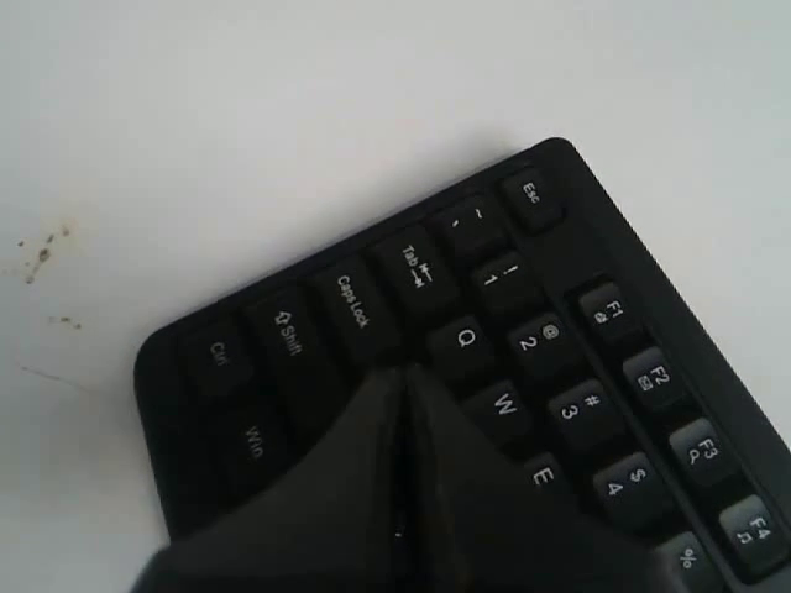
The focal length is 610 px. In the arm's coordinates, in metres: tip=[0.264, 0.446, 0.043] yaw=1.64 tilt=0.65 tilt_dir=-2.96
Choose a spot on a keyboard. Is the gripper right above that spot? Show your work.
Keyboard: at (512, 283)
Where the gripper would land: (411, 445)
Gap right in the image: about 0.027 m
Gap up in the image: about 0.041 m
Image right, in the arm's axes = (cos(yaw), sin(yaw)) = (cos(1.64), sin(1.64)) = (-0.069, 0.998)
Image up, in the arm's axes = (-sin(yaw), cos(yaw)) = (-0.998, -0.069)
Move = gap right * image right + gap up * image up = 0.027 * (-0.069, 0.998) + 0.041 * (-0.998, -0.069) = (-0.043, 0.024) m
Goal = tip + move = (0.264, 0.446) + (-0.043, 0.024) = (0.221, 0.470) m
Length of the move = sqrt((-0.043)^2 + 0.024^2) = 0.049 m
Lined up (within 0.02 m)? 0.049 >= 0.02, so no
